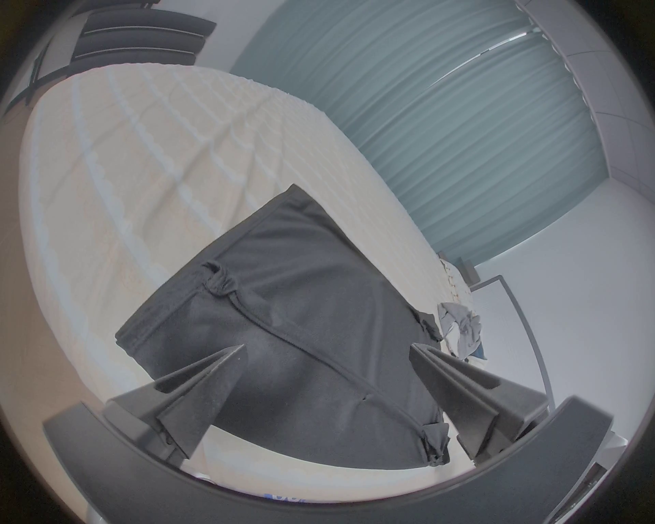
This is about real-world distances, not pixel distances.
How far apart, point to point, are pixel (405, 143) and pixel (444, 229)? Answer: 34.0 inches
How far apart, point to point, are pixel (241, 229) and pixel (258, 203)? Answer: 2.4 inches
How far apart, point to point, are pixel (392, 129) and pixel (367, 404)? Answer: 65.4 inches
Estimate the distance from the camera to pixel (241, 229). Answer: 7.2 inches
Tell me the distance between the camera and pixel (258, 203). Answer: 8.9 inches
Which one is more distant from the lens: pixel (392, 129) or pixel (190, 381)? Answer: pixel (392, 129)
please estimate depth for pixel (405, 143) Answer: 47.2 inches
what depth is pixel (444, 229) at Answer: 58.8 inches
